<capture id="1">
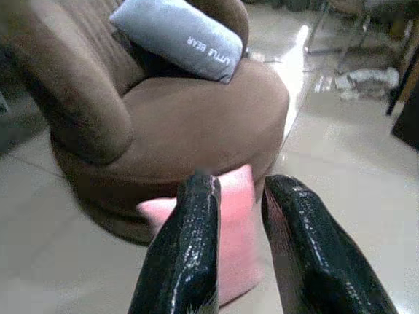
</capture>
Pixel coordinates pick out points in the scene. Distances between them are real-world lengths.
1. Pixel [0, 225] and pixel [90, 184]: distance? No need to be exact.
17 inches
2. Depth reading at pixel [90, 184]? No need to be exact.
31 inches
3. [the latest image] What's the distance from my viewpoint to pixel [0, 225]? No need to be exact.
39 inches
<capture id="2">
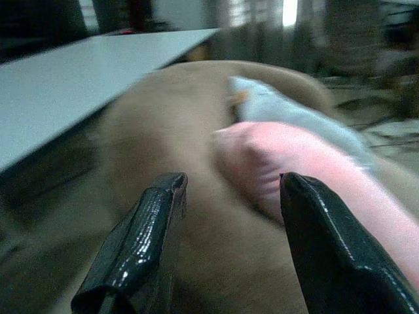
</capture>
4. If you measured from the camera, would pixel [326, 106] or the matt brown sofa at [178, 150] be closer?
the matt brown sofa at [178, 150]
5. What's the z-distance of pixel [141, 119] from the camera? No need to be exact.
17 inches
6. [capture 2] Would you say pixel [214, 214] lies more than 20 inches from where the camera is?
no
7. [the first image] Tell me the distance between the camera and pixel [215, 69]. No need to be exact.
35 inches
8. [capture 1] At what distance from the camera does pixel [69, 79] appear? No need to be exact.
23 inches
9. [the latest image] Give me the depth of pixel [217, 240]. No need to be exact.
11 inches
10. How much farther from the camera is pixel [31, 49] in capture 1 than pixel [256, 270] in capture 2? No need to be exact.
13 inches
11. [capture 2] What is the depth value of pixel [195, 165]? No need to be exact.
15 inches
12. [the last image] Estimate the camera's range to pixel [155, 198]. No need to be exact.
3 inches
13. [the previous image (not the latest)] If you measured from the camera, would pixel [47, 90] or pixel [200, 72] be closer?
pixel [47, 90]
